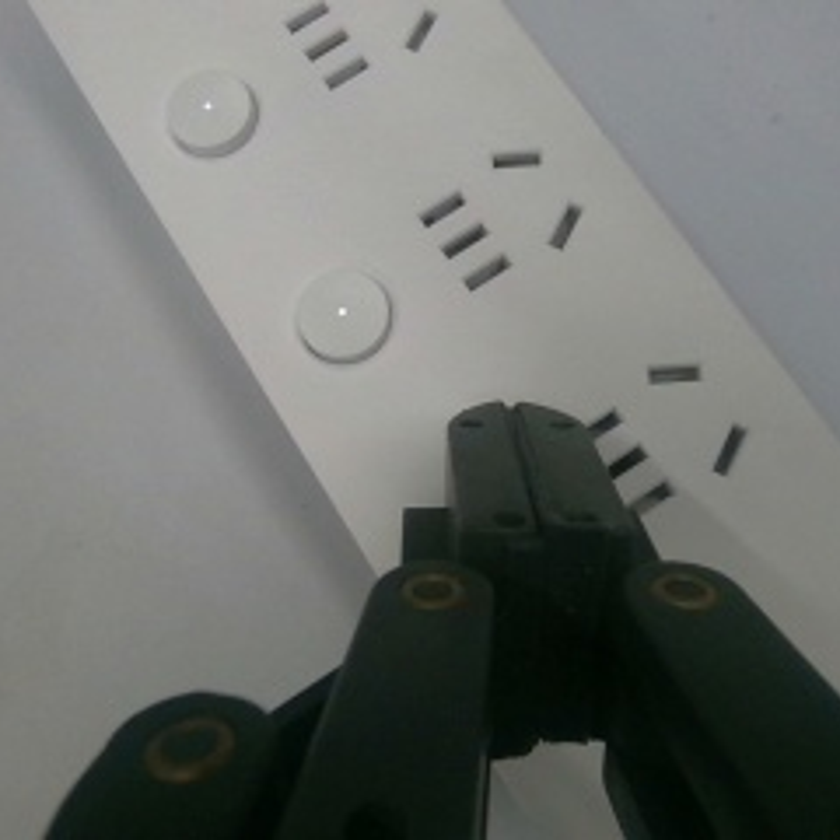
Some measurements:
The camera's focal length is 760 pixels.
> If I'm looking through this camera, how far away is the round button near (x=211, y=103)?
Close to 12.1 cm.
> will need to grip the round button near (x=211, y=103), how wide is it
Around 1.4 cm, I'd say.
